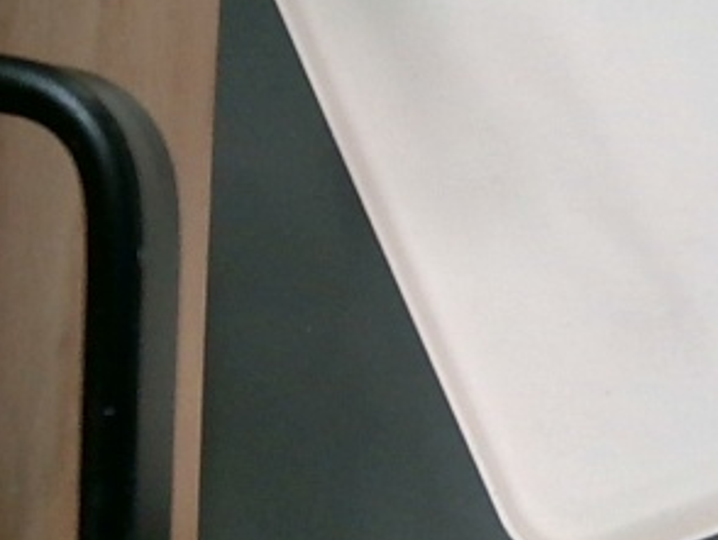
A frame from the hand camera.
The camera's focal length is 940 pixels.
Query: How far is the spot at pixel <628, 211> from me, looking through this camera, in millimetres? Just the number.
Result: 343
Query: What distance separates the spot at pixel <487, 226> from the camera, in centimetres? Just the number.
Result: 35.9
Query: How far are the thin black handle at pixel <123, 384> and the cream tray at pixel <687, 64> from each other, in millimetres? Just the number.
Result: 275
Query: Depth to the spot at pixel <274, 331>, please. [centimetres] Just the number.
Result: 39.1
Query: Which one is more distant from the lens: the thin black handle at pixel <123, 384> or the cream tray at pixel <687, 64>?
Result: cream tray
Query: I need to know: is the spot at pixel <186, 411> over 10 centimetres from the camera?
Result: Yes
